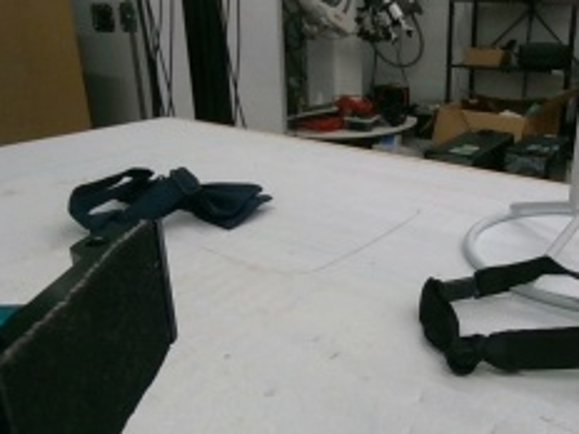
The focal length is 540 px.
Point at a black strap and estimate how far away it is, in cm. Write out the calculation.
Pixel: (155, 195)
Opposite edges: (70, 200), (268, 196)
Span in the image = sqrt((268 - 70)^2 + (200 - 196)^2) = 198 px
Real span: about 12.7 cm
Distance = focal length * real span / span in the image = 540 * 12.7 / 198 = 34.6 cm
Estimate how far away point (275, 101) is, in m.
2.676
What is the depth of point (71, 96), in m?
1.896
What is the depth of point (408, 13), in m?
3.199
